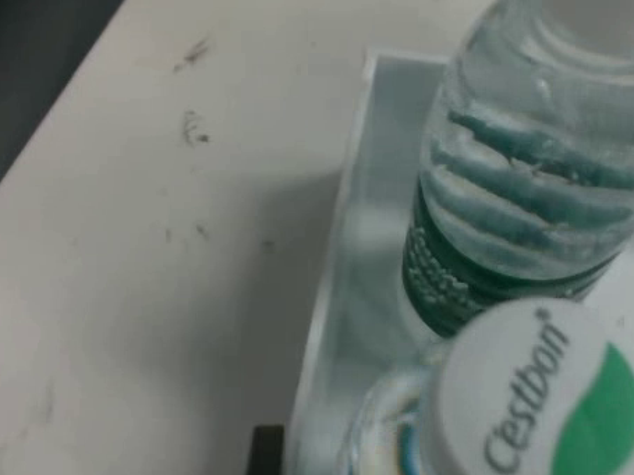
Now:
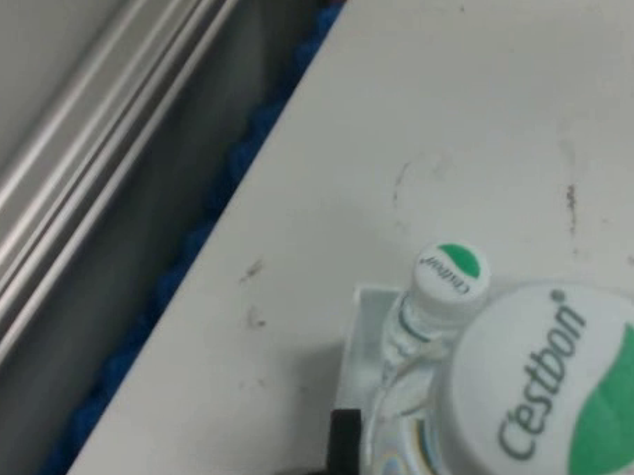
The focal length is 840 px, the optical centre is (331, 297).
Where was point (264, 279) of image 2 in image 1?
[210, 69]
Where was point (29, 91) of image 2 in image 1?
out of view
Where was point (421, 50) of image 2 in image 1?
out of view
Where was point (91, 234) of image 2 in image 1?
out of view
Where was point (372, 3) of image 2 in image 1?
out of view
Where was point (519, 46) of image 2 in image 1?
out of view
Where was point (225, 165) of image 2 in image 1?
out of view
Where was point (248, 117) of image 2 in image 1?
out of view
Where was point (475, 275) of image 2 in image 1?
out of view
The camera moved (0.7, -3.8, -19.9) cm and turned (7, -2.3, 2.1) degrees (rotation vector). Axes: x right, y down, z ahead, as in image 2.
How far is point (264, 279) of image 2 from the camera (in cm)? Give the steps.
In image 1: (210, 69)
Lens distortion: small
Without the rotation = (210, 69) rotated by (-7, 2.3, -2.1) degrees = (241, 181)
Parallax in y = 181 - 279 = -98 px
Pixels from centre = 181 - 297 = -116 px
Depth = (focal length * move down - pixels from centre * move ahead) / parallax = (840 * (-3.8) - (-116) * (-19.9)) / (-98) = (-3192 - 2308.4) / (-98) = -5500.4 / (-98) = 56.1 cm
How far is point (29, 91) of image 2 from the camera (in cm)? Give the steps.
In image 1: out of view, so can't triangulate
Depth ~ 66.8 cm
